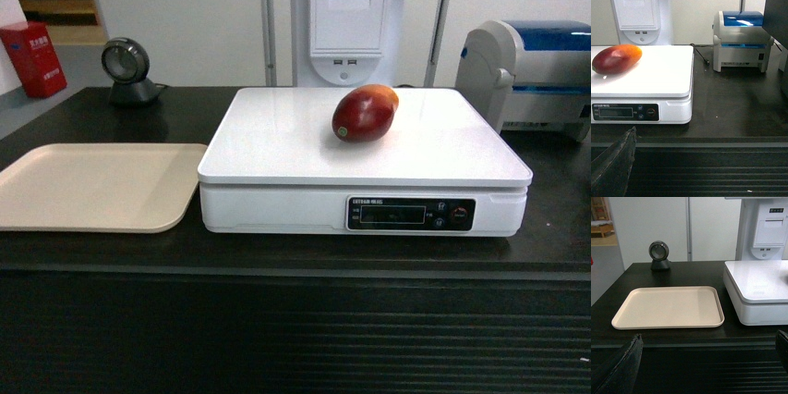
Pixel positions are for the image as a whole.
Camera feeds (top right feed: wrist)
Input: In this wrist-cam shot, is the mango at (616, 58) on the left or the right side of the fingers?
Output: left
